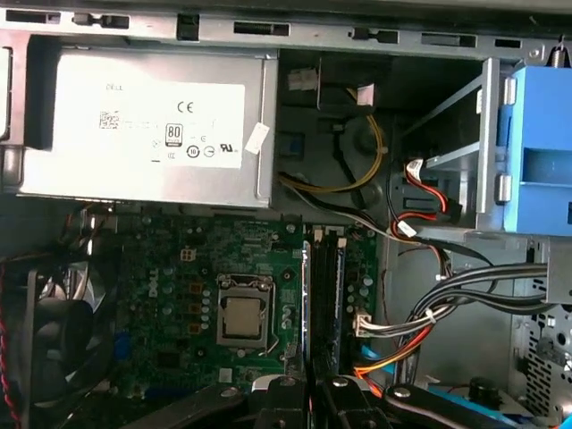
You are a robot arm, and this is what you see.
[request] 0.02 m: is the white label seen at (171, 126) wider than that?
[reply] Yep.
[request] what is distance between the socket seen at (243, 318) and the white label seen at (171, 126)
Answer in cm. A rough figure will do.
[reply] 19 cm.
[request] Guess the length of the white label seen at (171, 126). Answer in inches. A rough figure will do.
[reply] 4 in.
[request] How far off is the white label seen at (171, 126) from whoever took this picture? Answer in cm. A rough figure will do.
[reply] 18 cm.
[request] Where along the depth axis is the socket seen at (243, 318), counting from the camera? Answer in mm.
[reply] 317 mm.
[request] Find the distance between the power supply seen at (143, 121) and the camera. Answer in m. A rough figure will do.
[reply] 0.18 m.
